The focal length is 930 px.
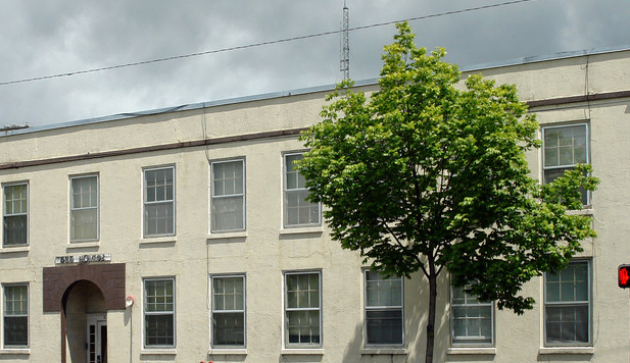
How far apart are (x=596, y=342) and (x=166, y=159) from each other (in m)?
12.2

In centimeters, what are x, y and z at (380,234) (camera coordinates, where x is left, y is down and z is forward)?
(-131, 107, 1882)

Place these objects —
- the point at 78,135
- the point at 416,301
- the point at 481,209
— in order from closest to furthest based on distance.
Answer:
the point at 481,209 → the point at 416,301 → the point at 78,135

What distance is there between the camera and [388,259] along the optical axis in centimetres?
1886

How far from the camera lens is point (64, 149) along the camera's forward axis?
27222mm

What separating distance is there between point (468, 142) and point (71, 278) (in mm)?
14037

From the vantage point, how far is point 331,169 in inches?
720

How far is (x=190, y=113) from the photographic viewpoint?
83.6 ft

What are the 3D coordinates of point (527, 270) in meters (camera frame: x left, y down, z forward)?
(-4.06, 1.72, 17.95)

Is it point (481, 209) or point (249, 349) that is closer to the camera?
point (481, 209)

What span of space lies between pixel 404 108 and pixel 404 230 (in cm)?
243

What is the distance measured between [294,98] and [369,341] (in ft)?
21.2

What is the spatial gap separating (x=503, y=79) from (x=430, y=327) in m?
6.45

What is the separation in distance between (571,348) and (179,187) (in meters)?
11.1

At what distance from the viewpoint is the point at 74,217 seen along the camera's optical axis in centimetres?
2703

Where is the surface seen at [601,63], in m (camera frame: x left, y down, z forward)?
(-6.31, -2.58, 21.03)

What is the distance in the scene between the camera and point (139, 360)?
25454mm

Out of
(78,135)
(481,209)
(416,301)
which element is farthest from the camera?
(78,135)

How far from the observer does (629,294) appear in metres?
19.4

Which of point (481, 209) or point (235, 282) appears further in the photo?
point (235, 282)

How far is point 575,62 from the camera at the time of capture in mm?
21225

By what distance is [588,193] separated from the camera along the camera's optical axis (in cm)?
2097
